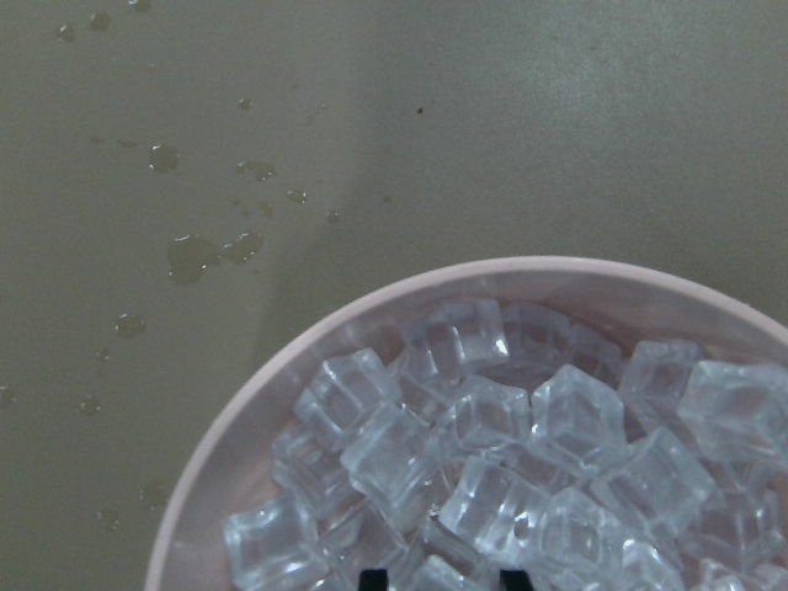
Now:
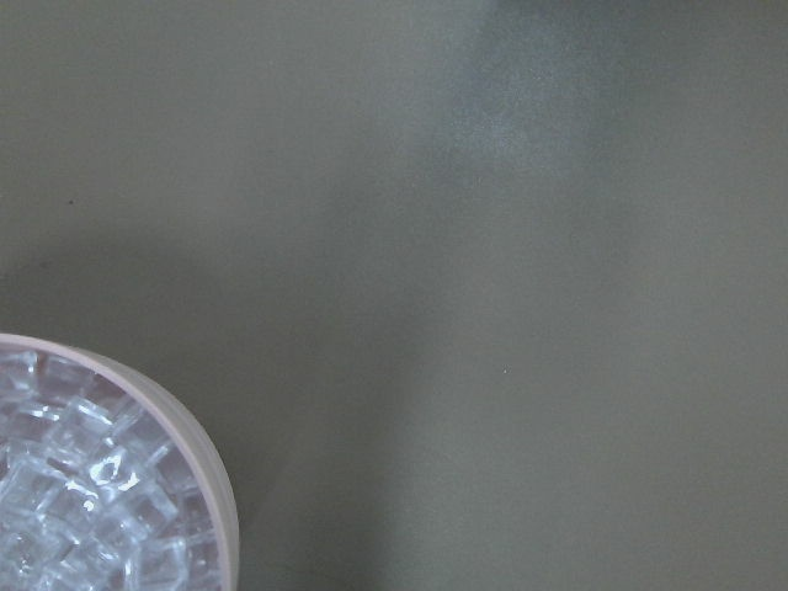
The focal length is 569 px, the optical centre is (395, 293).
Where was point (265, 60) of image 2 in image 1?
out of view
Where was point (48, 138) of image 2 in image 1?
[401, 60]
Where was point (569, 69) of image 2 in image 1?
out of view
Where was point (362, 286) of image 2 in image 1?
out of view
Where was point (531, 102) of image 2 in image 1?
out of view
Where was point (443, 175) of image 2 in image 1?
out of view
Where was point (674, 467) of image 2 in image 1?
out of view
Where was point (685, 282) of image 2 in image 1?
out of view
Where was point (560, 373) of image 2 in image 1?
out of view
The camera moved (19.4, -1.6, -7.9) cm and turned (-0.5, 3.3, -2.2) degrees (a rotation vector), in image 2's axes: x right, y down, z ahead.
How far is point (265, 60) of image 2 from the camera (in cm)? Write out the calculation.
Match in image 1: out of view, so can't triangulate
Depth by eye ~ 32.7 cm
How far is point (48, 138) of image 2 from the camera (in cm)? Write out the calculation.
Match in image 1: (401, 60)
Lens distortion: small
With the camera's turn undone = (401, 60) rotated by (0.5, -3.3, 2.2) degrees = (377, 54)
Parallax in x = 377 - 48 = 329 px
Pixels from centre = 377 - 395 = -18 px
Depth = (focal length * move right - pixels from centre * move ahead) / parallax = (569 * 19.4 - (-18) * (-7.9)) / 329 = (11038.6 - 142.2) / 329 = 10896.4 / 329 = 33.1 cm
